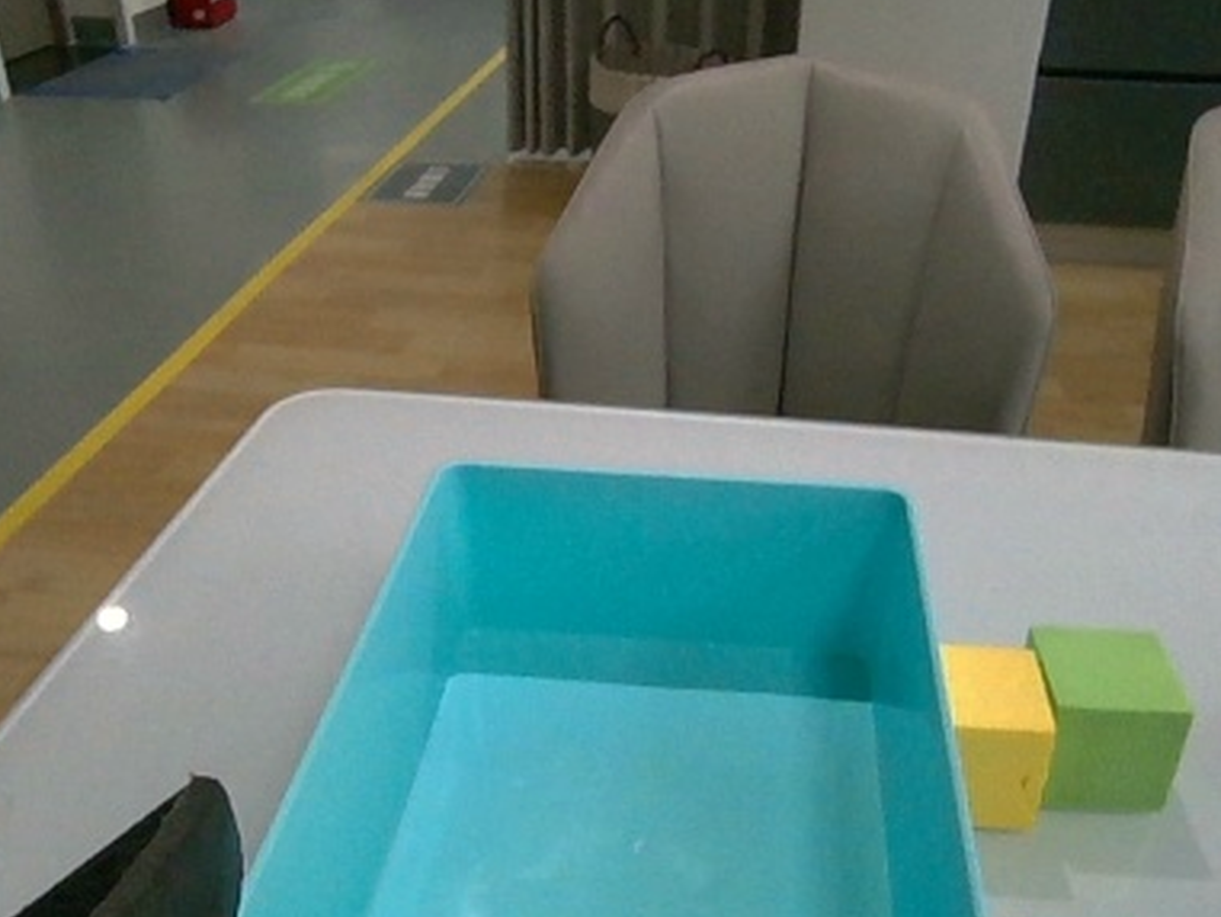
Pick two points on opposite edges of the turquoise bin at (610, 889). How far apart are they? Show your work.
Actual size ≈ 23.6 cm
Edges: (293, 780), (972, 851)
Size in the image = √((972 - 293)² + (851 - 780)²) = 683 px
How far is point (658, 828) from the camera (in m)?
0.574
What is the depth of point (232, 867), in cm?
10.0
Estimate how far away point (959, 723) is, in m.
0.546
